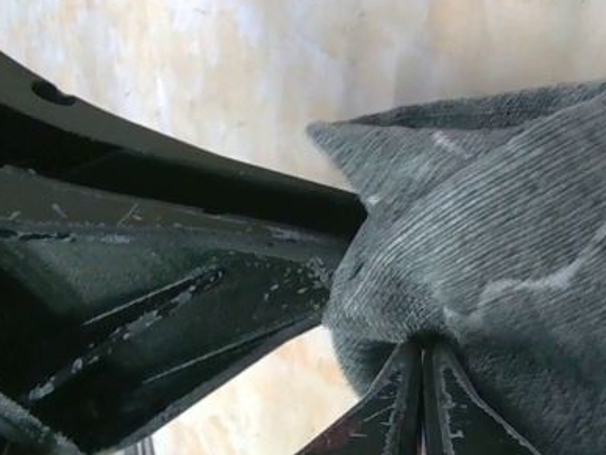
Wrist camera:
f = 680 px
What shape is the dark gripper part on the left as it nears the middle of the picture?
Tapered, like a wedge
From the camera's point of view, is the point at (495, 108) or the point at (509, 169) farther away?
The point at (495, 108)
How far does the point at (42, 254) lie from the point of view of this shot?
15 centimeters
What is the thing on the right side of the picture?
A grey piece of cloth
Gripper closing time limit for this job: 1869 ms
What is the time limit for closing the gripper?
1869 ms
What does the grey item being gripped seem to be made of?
Ribbed, knitted fabric
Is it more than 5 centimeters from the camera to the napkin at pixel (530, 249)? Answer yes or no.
Yes
